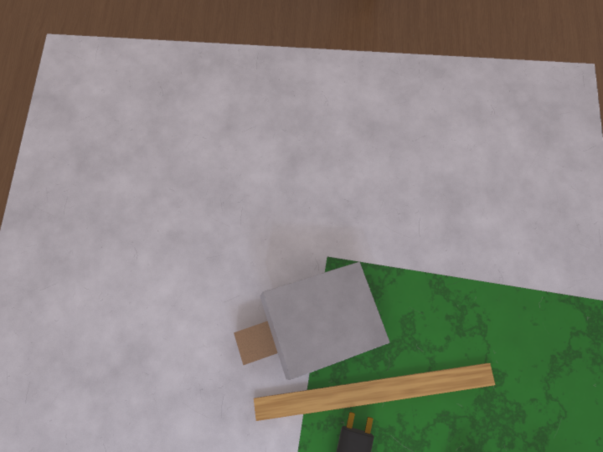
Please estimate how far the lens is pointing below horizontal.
around 76°
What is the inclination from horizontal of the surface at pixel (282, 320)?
around 12°
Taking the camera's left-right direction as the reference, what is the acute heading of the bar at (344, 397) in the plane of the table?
around 8°
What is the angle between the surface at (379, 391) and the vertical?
around 90°
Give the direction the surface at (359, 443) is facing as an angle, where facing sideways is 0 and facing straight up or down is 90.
around 90°
